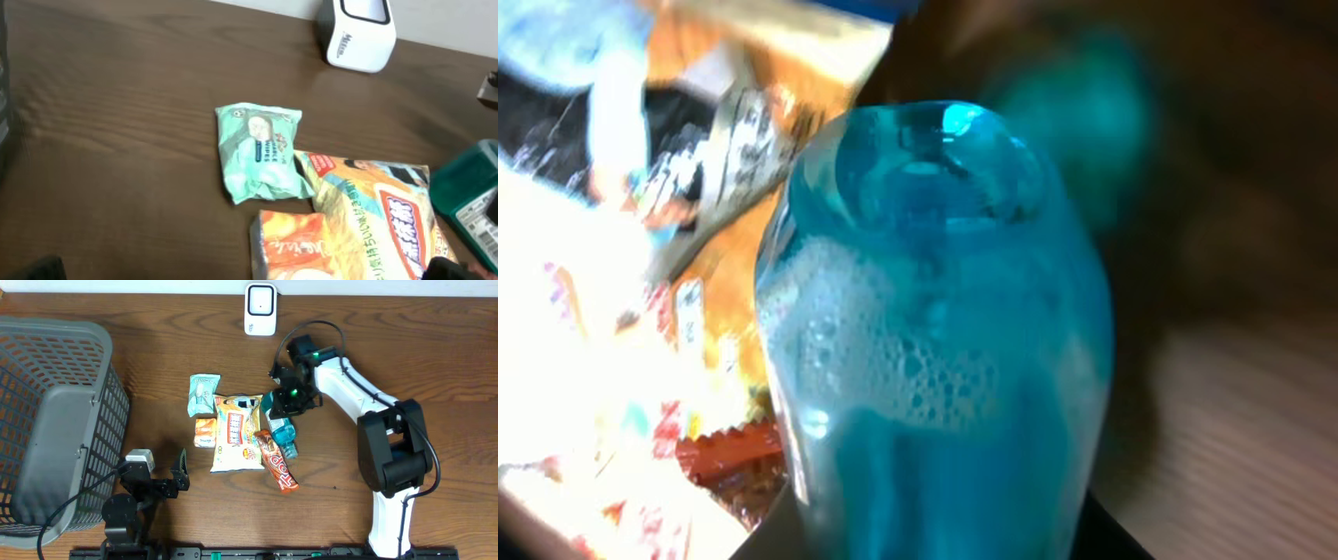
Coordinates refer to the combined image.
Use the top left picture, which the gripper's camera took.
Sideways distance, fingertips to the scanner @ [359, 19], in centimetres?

14.7 centimetres right.

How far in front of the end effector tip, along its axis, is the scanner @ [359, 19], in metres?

Approx. 0.415 metres.

